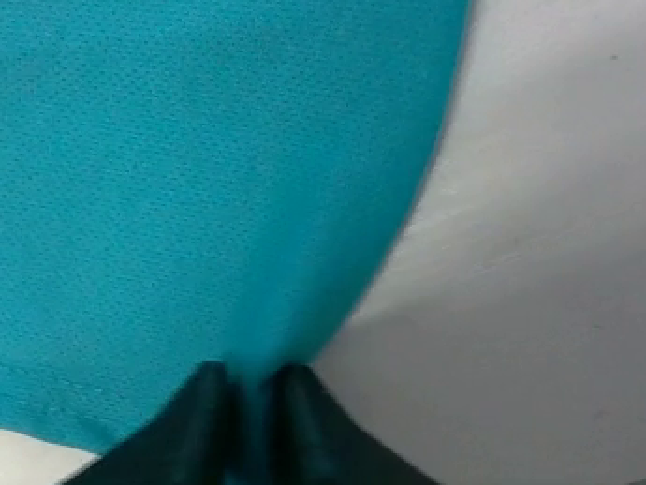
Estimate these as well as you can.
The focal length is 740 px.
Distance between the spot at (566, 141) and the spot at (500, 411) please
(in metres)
0.05

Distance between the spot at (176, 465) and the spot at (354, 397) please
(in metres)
0.06

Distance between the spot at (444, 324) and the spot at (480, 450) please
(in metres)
0.03

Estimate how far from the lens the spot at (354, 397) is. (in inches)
6

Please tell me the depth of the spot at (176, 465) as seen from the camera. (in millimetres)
89

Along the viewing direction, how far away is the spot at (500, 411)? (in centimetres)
14

